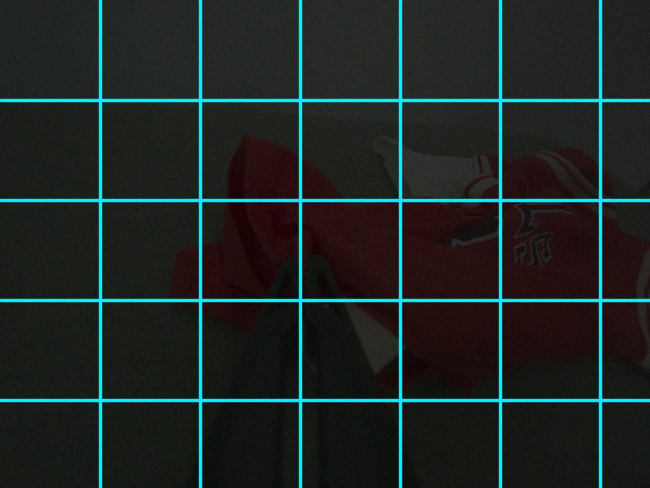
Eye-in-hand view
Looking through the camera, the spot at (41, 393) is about 11.3 cm away.
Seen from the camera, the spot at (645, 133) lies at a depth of 89.6 cm.
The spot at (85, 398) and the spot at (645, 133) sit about 127.3 cm from each other.
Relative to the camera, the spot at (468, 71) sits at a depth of 60.0 cm.
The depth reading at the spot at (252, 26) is 43.8 cm.
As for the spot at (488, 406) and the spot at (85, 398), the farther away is the spot at (488, 406).
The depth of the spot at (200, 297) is 15.3 cm.
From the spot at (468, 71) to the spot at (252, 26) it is 38.4 cm.
